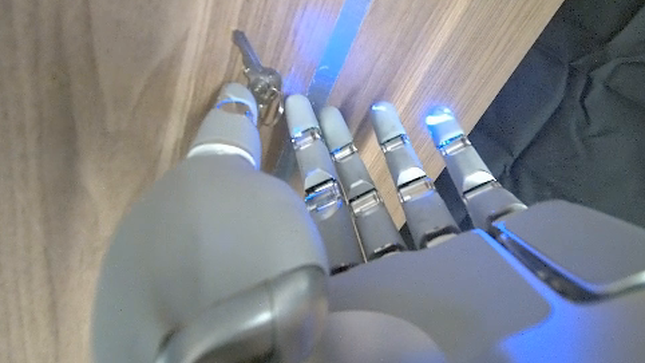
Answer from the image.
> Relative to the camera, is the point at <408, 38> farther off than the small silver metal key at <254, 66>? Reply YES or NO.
YES
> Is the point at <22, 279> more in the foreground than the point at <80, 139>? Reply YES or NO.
NO
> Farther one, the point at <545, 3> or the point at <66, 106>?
the point at <545, 3>
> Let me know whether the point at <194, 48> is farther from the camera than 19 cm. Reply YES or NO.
NO
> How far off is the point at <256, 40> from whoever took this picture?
14.3 cm
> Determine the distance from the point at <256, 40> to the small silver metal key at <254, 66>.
1.1 cm
